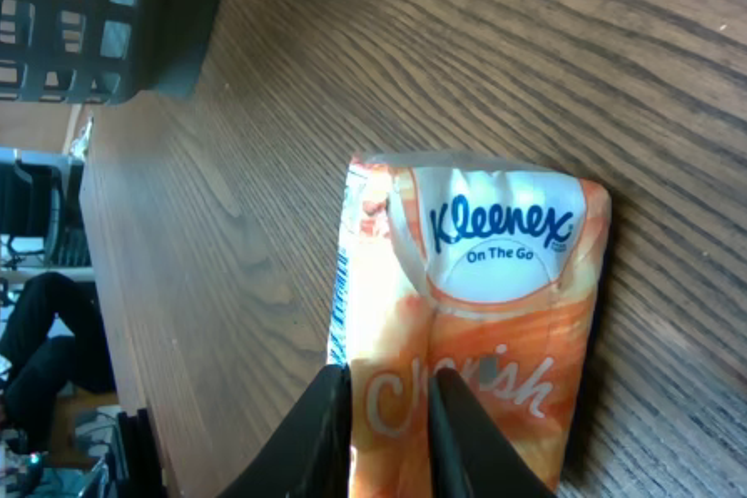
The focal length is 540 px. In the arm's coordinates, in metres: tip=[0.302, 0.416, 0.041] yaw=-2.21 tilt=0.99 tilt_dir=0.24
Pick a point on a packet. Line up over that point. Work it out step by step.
Packet: pixel (475, 231)
Going straight down, the gripper lands at: (393, 394)
Gap right in the image: about 0.008 m
Gap up in the image: about 0.030 m
Image right, in the arm's axes = (cos(yaw), sin(yaw)) = (cos(-2.21), sin(-2.21)) = (-0.597, -0.803)
Image up, in the arm's axes = (-sin(yaw), cos(yaw)) = (0.803, -0.597)
Move = gap right * image right + gap up * image up = 0.008 * (-0.597, -0.803) + 0.030 * (0.803, -0.597) = (0.019, -0.024) m
Goal = tip + move = (0.302, 0.416) + (0.019, -0.024) = (0.321, 0.392) m
Length of the move = sqrt(0.019^2 + (-0.024)^2) = 0.031 m
Lined up to begin with (within 0.02 m)? 0.031 >= 0.02, so no
